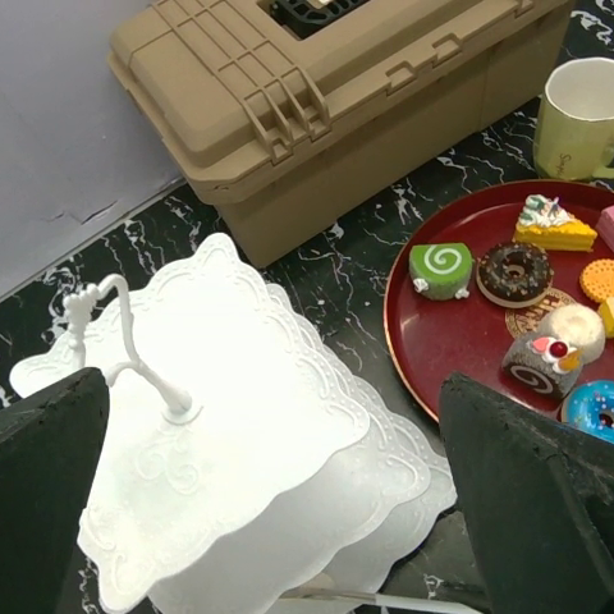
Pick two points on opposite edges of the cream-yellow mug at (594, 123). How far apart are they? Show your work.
Physical size: about 11.2 cm
Edge pixels: (594, 58), (594, 177)
Size in pixels = 177 - 58 = 119 px
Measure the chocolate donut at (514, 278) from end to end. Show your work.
Physical size: about 6.7 cm
Edge pixels: (477, 275), (553, 275)
Size in pixels = 553 - 477 = 76 px
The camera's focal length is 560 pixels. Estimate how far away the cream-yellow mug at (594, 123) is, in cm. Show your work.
Depth = focal length * physical size / size in pixels = 560 * 11.2 / 119 = 52.7 cm
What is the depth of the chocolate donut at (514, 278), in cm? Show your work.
Depth = focal length * physical size / size in pixels = 560 * 6.7 / 76 = 49.4 cm
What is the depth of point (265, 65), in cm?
45.5
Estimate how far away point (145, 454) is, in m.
0.278
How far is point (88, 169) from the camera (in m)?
0.668
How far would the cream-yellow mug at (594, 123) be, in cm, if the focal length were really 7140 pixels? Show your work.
Depth = focal length * physical size / size in pixels = 7140 * 11.2 / 119 = 672.0 cm
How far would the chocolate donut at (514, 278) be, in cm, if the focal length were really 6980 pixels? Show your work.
Depth = focal length * physical size / size in pixels = 6980 * 6.7 / 76 = 615.3 cm
